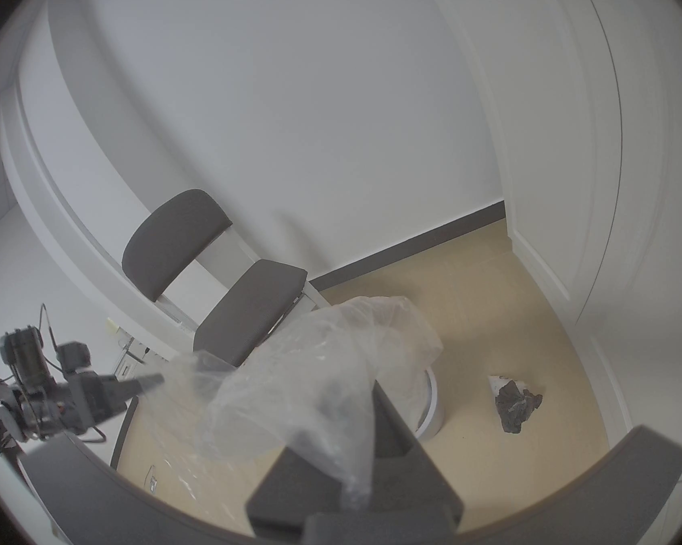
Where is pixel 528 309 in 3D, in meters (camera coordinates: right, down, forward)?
(0.572, 0.116, 0.492)

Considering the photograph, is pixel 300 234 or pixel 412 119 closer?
pixel 412 119

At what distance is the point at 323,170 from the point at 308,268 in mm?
504

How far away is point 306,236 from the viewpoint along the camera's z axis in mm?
946

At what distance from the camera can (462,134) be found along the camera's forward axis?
581mm

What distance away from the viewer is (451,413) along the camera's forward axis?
44.6cm

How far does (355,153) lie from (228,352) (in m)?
0.724

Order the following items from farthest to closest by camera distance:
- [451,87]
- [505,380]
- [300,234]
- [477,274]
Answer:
[300,234]
[477,274]
[451,87]
[505,380]

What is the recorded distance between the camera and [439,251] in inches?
34.41

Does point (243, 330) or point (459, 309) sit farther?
point (459, 309)

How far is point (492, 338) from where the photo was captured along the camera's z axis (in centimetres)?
51.4

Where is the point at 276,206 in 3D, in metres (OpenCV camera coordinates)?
(-0.277, -0.284, 0.853)

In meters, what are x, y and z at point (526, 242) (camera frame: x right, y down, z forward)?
(0.553, -0.089, 0.483)

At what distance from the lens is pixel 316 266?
3.498 feet

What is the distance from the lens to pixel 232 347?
41.0 centimetres

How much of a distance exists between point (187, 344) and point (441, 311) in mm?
1542

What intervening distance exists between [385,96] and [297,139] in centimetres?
33.9

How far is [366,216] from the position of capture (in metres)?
0.851

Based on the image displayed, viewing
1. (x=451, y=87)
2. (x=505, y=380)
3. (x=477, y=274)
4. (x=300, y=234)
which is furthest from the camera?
(x=300, y=234)

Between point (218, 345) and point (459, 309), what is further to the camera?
point (459, 309)

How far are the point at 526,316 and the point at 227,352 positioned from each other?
81.1 centimetres

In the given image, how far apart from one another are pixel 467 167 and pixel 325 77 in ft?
1.965

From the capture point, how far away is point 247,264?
0.948 m
